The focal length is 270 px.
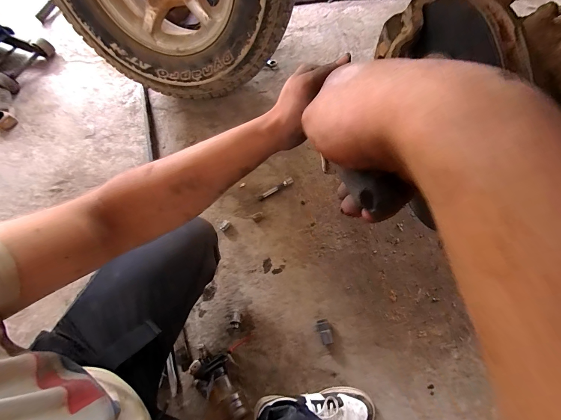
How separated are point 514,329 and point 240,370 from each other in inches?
29.40

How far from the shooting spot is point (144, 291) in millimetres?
508

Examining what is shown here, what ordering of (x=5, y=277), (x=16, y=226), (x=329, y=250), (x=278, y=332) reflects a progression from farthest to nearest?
1. (x=329, y=250)
2. (x=278, y=332)
3. (x=16, y=226)
4. (x=5, y=277)

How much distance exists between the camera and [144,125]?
1.05 m

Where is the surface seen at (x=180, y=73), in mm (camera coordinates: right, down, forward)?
(-326, -447, 888)

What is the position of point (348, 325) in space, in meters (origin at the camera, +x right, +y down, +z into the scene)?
(0.184, 0.312, 0.731)

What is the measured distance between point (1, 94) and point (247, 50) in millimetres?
1051

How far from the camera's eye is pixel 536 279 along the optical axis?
2.80 inches

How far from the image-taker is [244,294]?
0.77 m

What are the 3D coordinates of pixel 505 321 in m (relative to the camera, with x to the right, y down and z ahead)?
(0.066, 0.033, 0.079)

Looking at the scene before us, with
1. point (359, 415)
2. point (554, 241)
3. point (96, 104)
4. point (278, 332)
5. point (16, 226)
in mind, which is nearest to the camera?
point (554, 241)

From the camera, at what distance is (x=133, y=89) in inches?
43.75

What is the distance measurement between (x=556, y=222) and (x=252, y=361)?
764mm

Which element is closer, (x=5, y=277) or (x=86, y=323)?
(x=5, y=277)

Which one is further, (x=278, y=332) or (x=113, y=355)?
(x=278, y=332)

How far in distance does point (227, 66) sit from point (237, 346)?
825mm

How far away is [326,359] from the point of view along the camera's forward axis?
0.70 m

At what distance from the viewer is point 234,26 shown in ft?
2.55

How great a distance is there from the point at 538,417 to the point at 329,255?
0.73m

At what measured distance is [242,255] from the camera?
2.682ft

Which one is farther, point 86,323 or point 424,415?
point 424,415

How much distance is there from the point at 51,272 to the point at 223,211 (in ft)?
2.05

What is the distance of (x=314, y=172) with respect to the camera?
35.72 inches
